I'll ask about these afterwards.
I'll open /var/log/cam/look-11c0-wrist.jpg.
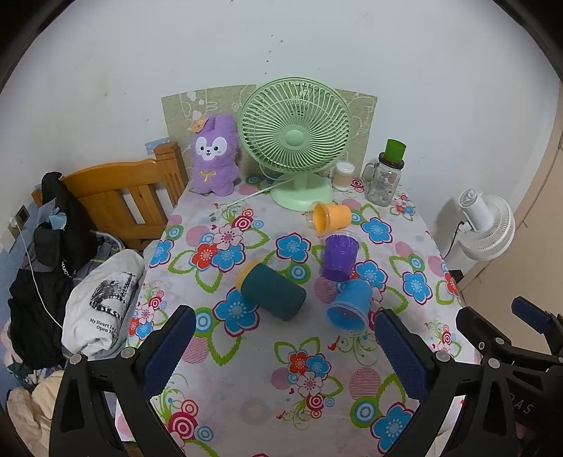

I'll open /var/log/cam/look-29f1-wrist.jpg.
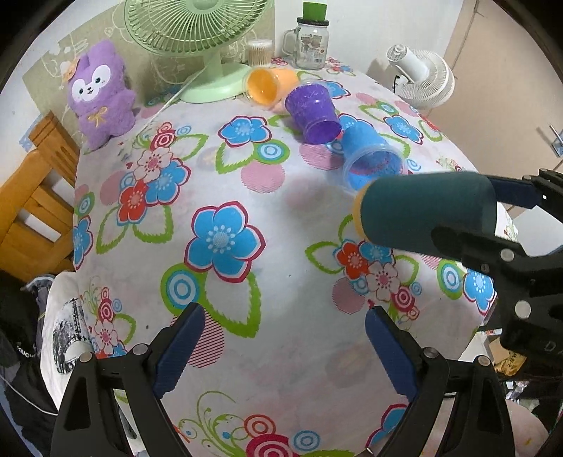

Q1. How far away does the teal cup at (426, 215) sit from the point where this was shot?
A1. Estimated at 10.4 cm.

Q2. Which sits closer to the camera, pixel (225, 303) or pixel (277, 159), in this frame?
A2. Should be pixel (225, 303).

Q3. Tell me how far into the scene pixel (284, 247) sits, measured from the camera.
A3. 22.4 cm.

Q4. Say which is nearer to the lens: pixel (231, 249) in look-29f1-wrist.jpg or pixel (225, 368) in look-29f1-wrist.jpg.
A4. Should be pixel (225, 368) in look-29f1-wrist.jpg.

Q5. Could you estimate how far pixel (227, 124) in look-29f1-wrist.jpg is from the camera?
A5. Around 29.3 cm.

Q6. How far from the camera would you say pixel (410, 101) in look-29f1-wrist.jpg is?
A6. Approximately 58.1 cm.

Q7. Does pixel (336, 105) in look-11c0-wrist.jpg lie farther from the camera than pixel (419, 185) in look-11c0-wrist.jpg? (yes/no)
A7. no

